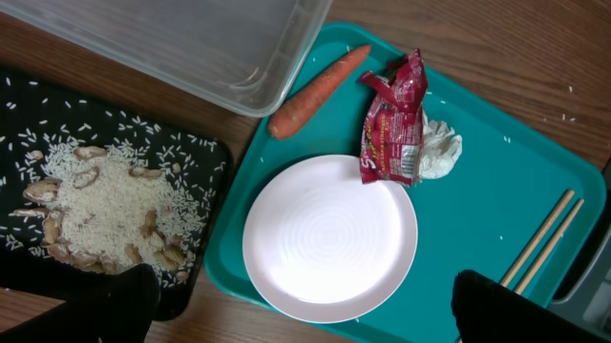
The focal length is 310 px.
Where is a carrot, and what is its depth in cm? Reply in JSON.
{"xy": [298, 110], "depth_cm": 29.2}
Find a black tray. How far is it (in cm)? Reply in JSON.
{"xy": [32, 274], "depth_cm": 30.1}
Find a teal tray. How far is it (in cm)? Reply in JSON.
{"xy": [484, 206], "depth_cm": 36.9}
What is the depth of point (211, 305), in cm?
34.1
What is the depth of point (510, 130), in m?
0.352
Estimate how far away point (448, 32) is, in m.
0.333
